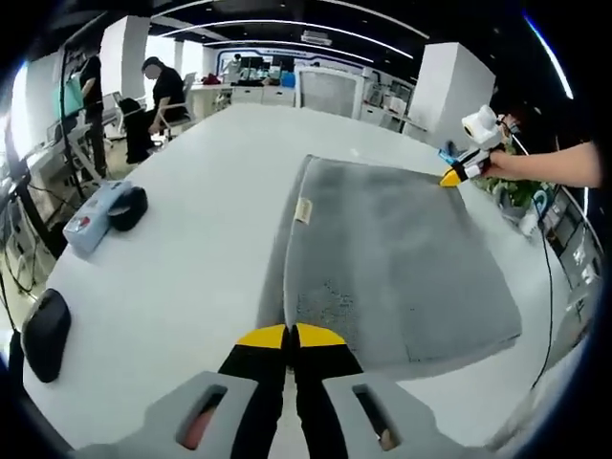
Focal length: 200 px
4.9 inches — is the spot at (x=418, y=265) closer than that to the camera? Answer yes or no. No.
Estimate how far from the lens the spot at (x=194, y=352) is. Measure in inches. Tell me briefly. It's roughly 4.4 inches from the lens.
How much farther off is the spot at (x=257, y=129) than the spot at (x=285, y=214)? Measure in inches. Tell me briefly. Looks like 9.9 inches.
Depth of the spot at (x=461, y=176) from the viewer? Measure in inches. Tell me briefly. The spot at (x=461, y=176) sits about 11.4 inches away.
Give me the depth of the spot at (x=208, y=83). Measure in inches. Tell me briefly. Looks like 107.1 inches.
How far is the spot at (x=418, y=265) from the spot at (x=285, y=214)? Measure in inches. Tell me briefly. About 6.4 inches.
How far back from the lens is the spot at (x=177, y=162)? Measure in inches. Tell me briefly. Maybe 12.0 inches.
